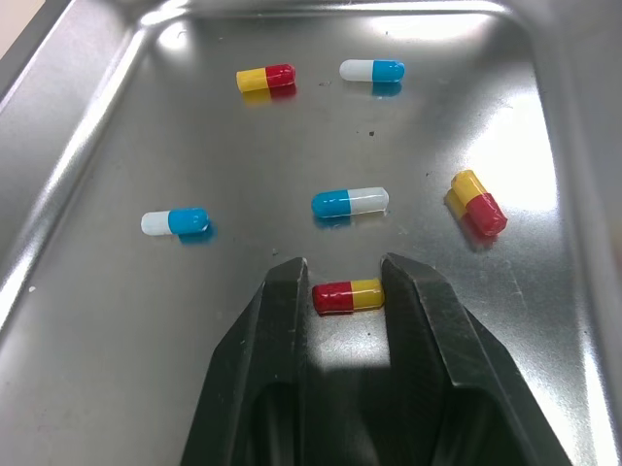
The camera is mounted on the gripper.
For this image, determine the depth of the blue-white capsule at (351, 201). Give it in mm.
Roughly 109 millimetres.
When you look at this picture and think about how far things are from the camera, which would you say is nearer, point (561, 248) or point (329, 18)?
Point (561, 248).
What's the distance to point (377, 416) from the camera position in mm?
Roughly 86 millimetres.
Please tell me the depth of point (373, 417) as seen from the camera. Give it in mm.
Roughly 86 millimetres.
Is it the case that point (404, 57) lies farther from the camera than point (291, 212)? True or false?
True.
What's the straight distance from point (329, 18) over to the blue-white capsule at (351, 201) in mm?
Roughly 92 millimetres.
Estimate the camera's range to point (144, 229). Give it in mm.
Roughly 113 millimetres.
